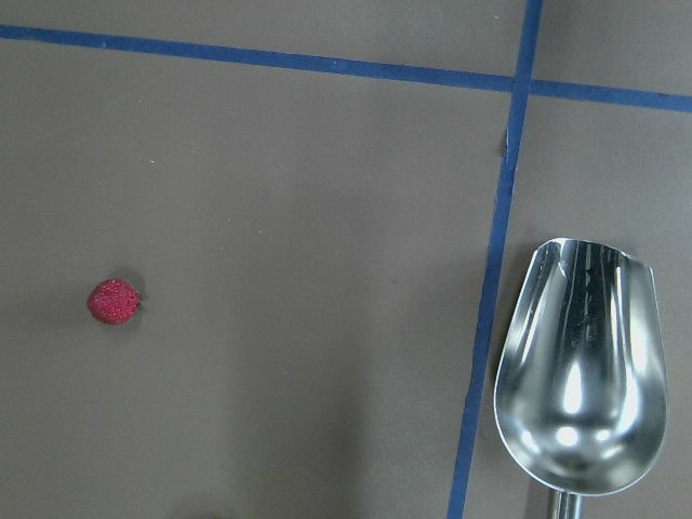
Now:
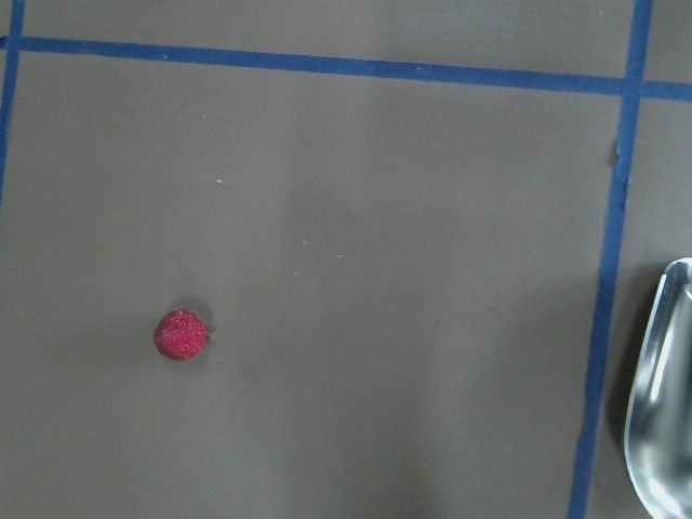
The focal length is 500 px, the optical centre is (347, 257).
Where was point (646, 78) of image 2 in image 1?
[533, 77]
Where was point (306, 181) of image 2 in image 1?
[232, 162]
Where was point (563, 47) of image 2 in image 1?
[462, 47]
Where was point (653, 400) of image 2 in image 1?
[524, 360]
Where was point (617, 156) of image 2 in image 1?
[506, 146]
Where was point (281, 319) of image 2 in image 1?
[208, 288]
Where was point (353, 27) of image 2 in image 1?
[276, 22]
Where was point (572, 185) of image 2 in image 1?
[467, 172]
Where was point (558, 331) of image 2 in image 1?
[452, 301]
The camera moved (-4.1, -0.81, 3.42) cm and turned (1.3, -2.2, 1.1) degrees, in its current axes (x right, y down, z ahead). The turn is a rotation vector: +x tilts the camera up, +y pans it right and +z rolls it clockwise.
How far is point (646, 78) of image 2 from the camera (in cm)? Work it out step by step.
Same point in image 1: (533, 77)
Lens distortion: small
Corrected for the turn = (533, 77) rotated by (-1.3, 2.2, -1.1) degrees = (550, 83)
Shift in x = 550 - 646 = -96 px
Pixels from centre = 550 - 347 = 203 px
Depth = (focal length * move right - pixels from centre * move ahead) / shift = (500 * (-4.1) - 203 * 3.42) / (-96) = (-2050 - 694.26) / (-96) = -2744.26 / (-96) = 28.6 cm
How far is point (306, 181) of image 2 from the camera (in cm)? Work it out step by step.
Same point in image 1: (232, 162)
Lens distortion: small
Corrected for the turn = (232, 162) rotated by (-1.3, 2.2, -1.1) degrees = (251, 176)
Shift in x = 251 - 306 = -55 px
Pixels from centre = 251 - 347 = -96 px
Depth = (focal length * move right - pixels from centre * move ahead) / shift = (500 * (-4.1) - (-96) * 3.42) / (-55) = (-2050 - (-328.32)) / (-55) = -1721.68 / (-55) = 31.3 cm
